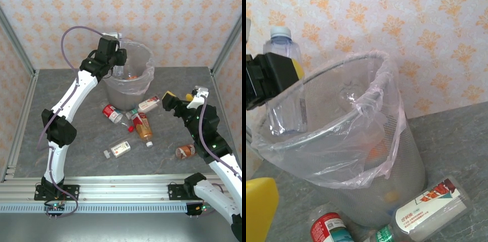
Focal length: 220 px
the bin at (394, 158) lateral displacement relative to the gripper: 1.3 centimetres to the right.
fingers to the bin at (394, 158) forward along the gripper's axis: 19.5 centimetres.
